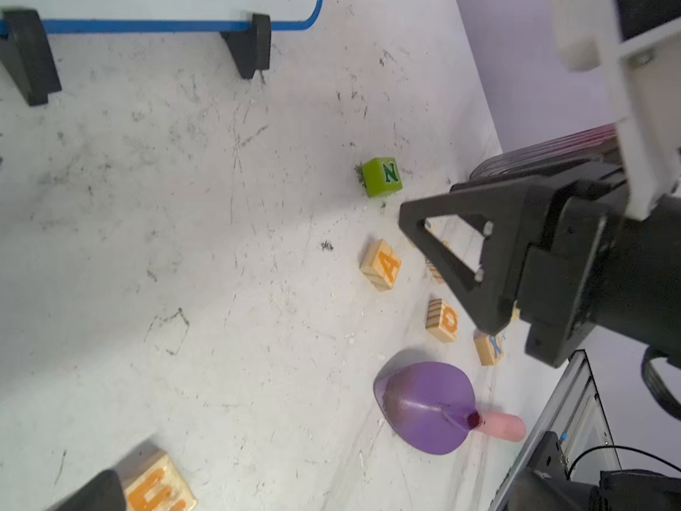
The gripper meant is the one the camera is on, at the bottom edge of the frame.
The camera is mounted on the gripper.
Taken left-right from the claw, the block at (161,500) is located 3 in left.
For pointing at the block at (161,500), the required shift in the wrist image is down.
The image puts the block at (161,500) at a depth of 7 in.
